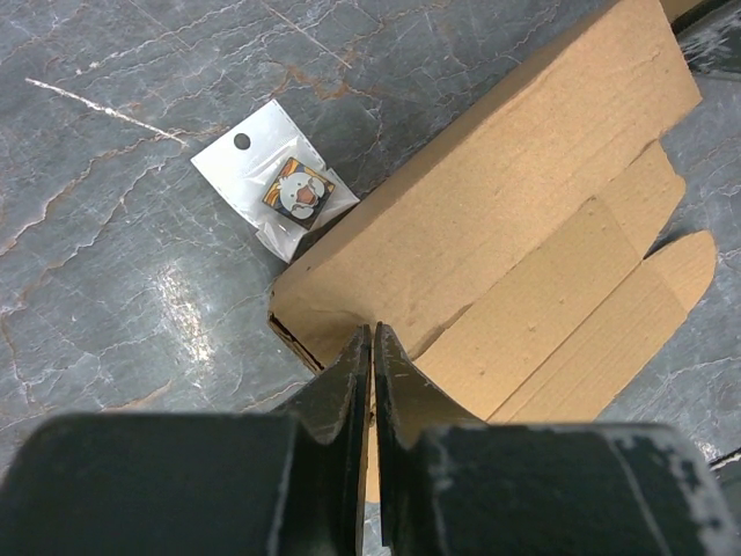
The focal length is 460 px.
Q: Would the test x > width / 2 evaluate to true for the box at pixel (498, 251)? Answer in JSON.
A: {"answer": "yes"}
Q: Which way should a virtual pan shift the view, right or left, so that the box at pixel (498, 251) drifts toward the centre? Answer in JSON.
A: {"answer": "right"}
